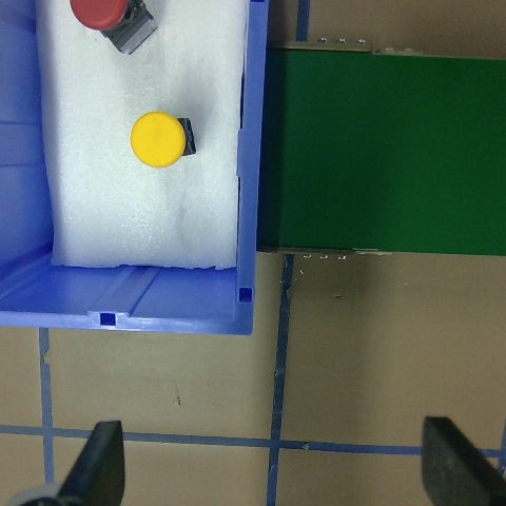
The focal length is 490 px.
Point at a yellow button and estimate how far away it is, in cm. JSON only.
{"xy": [158, 136], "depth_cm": 33.9}
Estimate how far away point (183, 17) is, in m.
0.40
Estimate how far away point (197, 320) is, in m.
0.34
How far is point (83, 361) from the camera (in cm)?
49.8
